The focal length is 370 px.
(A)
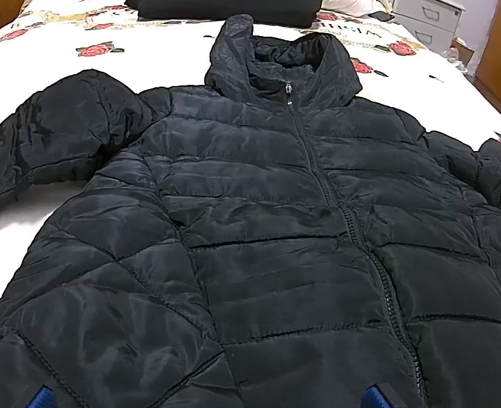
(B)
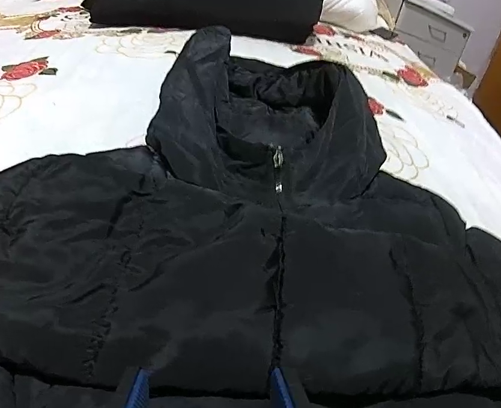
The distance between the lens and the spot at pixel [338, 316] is 199 mm.
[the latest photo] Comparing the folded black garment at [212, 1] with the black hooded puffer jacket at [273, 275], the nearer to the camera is the black hooded puffer jacket.
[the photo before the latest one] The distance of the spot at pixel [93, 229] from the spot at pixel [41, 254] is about 40 mm.
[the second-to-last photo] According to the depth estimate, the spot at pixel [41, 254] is 209 mm from the camera.
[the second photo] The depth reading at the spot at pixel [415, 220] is 327 mm.
